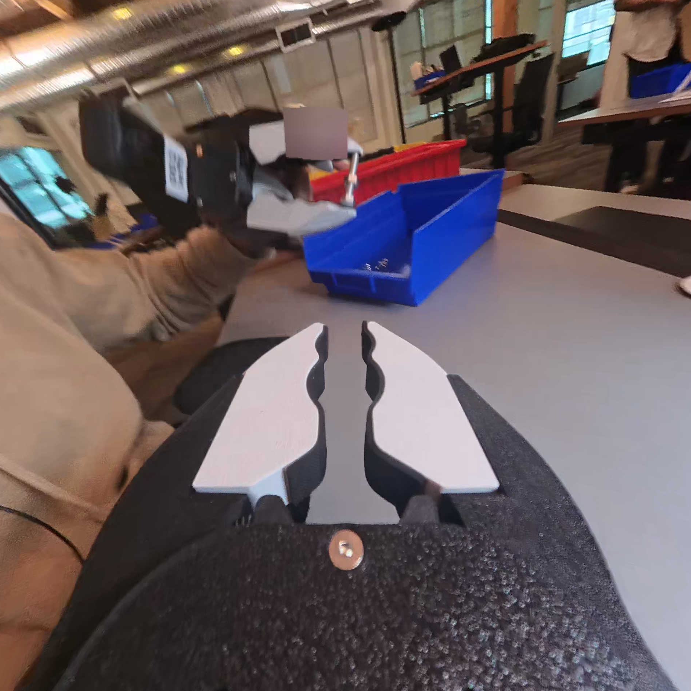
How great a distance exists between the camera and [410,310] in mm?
400

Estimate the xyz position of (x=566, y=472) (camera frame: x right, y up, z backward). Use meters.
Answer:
(0.143, -0.082, -0.190)

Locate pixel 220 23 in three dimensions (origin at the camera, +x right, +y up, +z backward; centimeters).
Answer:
(-176.4, 453.8, -410.1)

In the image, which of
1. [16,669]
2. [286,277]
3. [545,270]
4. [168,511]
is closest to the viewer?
[168,511]

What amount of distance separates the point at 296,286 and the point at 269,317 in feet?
0.361

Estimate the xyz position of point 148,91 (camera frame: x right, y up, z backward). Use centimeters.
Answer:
(-322.1, 413.3, -474.7)

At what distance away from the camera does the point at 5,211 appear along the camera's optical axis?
0.555 m

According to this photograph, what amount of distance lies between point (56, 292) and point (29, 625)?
0.302 metres

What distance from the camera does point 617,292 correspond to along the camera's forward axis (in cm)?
31.5

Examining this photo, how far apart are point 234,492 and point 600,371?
0.297 meters

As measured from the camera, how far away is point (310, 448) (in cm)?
7.1

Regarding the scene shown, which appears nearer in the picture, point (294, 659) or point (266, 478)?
point (294, 659)

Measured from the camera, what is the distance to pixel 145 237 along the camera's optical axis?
3391 mm

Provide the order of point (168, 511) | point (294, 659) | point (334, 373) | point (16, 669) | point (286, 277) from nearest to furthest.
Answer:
point (294, 659), point (168, 511), point (16, 669), point (334, 373), point (286, 277)

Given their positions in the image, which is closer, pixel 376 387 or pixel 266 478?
pixel 266 478

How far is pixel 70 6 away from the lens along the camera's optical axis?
3472 mm

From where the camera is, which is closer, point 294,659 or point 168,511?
point 294,659

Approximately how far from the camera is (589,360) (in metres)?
0.255

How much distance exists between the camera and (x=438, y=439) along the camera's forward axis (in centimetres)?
7.4

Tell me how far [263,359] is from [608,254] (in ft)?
1.571

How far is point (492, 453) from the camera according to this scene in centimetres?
7.0

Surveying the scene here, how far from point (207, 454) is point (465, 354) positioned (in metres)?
0.281
